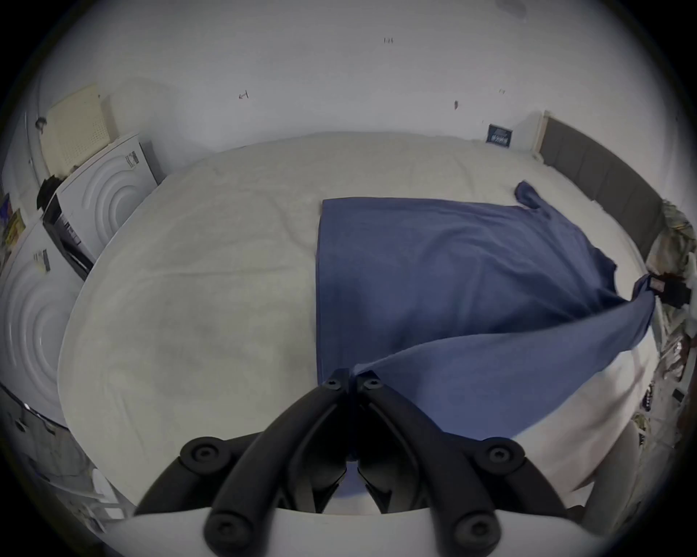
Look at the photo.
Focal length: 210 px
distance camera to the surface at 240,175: 18.3 inches
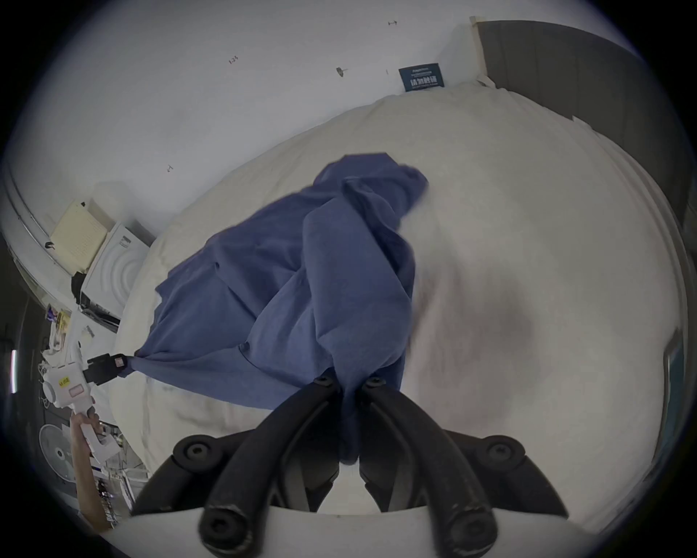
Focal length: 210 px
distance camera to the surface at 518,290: 5.5 inches
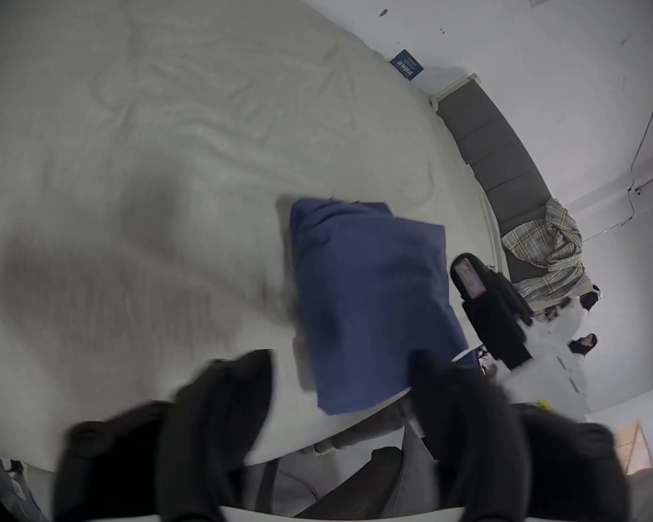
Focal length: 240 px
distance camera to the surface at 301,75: 11.5 inches
